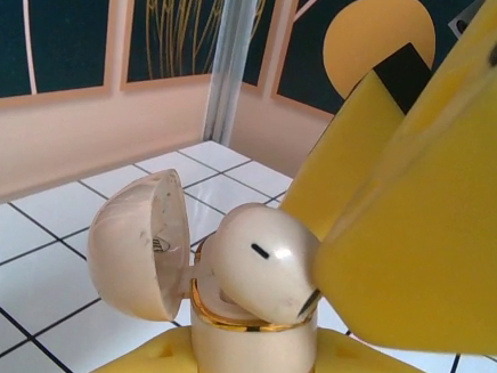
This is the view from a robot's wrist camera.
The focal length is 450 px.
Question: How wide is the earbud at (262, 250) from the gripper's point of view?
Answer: About 1.8 centimetres

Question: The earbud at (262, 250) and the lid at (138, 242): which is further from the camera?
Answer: The lid

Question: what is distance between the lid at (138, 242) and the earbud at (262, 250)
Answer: About 3.2 centimetres

